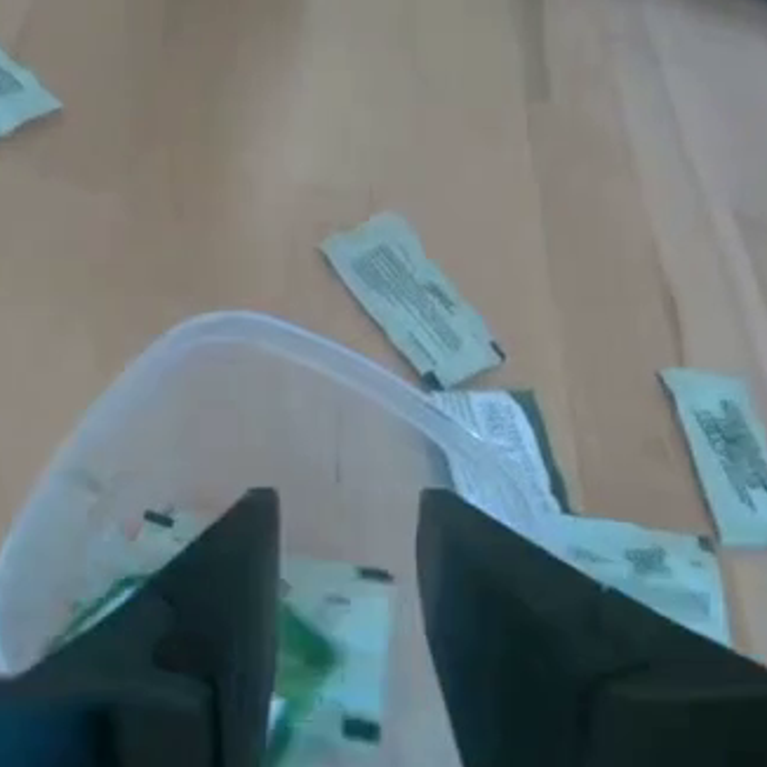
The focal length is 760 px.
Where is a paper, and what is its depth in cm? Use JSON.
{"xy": [408, 297], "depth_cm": 23.3}
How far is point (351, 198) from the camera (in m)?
0.25
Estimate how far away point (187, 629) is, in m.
0.07
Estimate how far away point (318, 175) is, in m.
0.25
